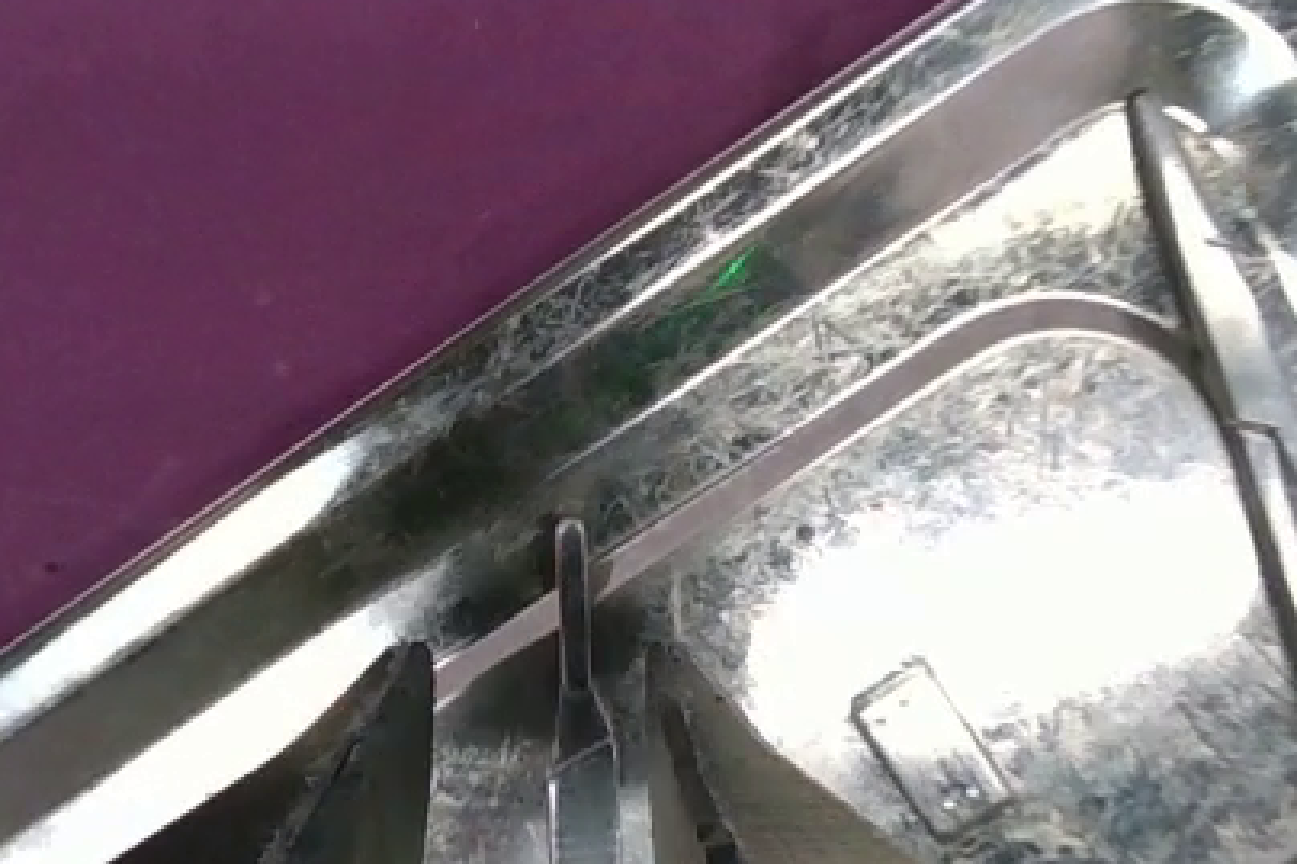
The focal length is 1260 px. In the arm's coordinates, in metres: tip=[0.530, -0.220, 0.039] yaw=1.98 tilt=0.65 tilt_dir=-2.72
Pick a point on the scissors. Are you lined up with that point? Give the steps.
Scissors: pixel (1285, 480)
Going straight down, the gripper lands at: (548, 614)
Error right in the image ≈ 0.096 m
Error up in the image ≈ 0.018 m
Image right, in the arm's axes = (cos(yaw), sin(yaw)) = (cos(1.98), sin(1.98)) = (-0.398, 0.917)
Image up, in the arm's axes = (-sin(yaw), cos(yaw)) = (-0.917, -0.398)
Move = error right * image right + error up * image up = 0.096 * (-0.398, 0.917) + 0.018 * (-0.917, -0.398) = (-0.055, 0.081) m
New position = tip + move = (0.530, -0.220) + (-0.055, 0.081) = (0.475, -0.139) m
Distance to move = sqrt((-0.055)^2 + 0.081^2) = 0.098 m
Lined up (within 0.02 m)? 0.098 >= 0.02, so no
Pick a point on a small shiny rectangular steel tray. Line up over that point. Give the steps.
Small shiny rectangular steel tray: pixel (871, 422)
Going straight down, the gripper lands at: (548, 614)
Error right in the image ≈ 0.041 m
Error up in the image ≈ 0.026 m
Image right, in the arm's axes = (cos(yaw), sin(yaw)) = (cos(1.98), sin(1.98)) = (-0.398, 0.917)
Image up, in the arm's axes = (-sin(yaw), cos(yaw)) = (-0.917, -0.398)
Move = error right * image right + error up * image up = 0.041 * (-0.398, 0.917) + 0.026 * (-0.917, -0.398) = (-0.040, 0.027) m
New position = tip + move = (0.530, -0.220) + (-0.040, 0.027) = (0.490, -0.193) m
Distance to move = sqrt((-0.040)^2 + 0.027^2) = 0.048 m
Lined up already (within 0.02 m)? 0.048 >= 0.02, so no
